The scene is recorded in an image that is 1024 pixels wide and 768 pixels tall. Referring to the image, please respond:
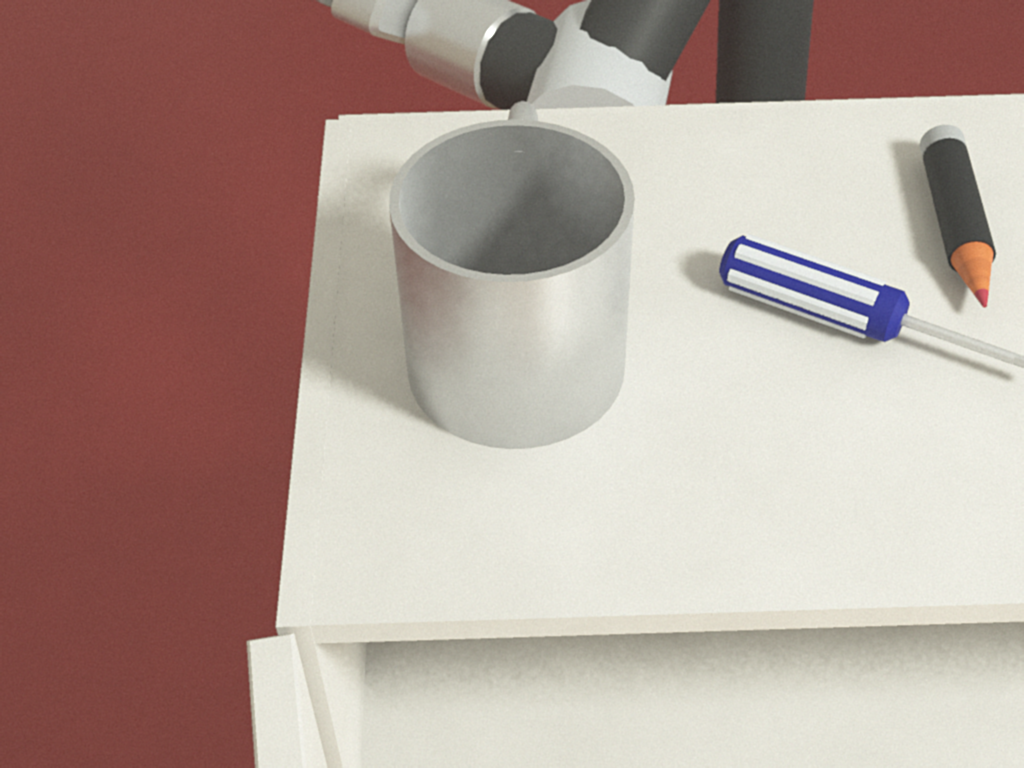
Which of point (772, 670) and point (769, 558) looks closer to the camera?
point (769, 558)

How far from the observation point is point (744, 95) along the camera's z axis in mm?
980

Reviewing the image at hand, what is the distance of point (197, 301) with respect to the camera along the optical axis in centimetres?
256.1

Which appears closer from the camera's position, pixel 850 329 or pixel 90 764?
pixel 850 329

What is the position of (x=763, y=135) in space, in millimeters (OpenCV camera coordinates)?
(101, -100, 580)

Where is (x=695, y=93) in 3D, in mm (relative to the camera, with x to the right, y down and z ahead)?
(373, -591, 2931)

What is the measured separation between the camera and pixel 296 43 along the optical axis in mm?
3074

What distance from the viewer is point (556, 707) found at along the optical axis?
56.7 cm

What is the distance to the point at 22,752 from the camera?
6.504 ft

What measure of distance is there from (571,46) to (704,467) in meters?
0.436

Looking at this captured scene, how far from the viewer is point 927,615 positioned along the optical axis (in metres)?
0.435

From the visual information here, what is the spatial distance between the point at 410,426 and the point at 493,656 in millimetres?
141

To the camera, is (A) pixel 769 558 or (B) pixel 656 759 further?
(B) pixel 656 759

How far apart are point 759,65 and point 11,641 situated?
156.5 cm

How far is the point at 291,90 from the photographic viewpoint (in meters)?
2.965

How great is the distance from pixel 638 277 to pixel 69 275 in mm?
2256

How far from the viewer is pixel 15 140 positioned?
2874 millimetres
